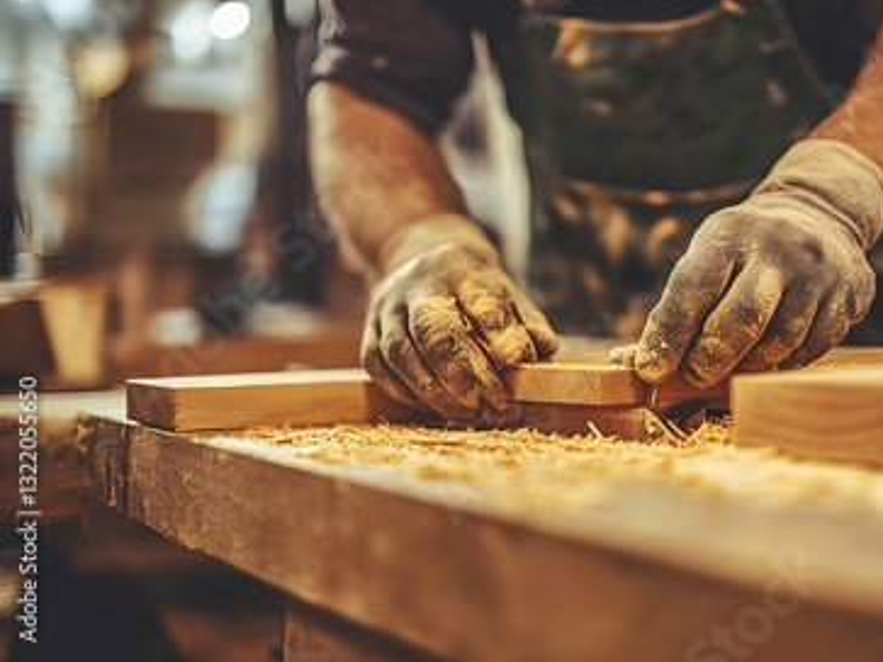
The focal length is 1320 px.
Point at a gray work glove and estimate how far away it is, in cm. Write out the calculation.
Location: (772, 271)
Edge pixels: (653, 383), (879, 169)
Apparent span = √((879 − 653)² + (383 − 169)²) = 311 px
True span ≈ 20.0 cm
Distance from the camera = focal length × true span ÷ apparent span = 1320 × 20.0 ÷ 311 = 84.9 cm
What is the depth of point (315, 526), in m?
0.711
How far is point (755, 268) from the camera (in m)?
0.832
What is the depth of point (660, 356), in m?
0.838
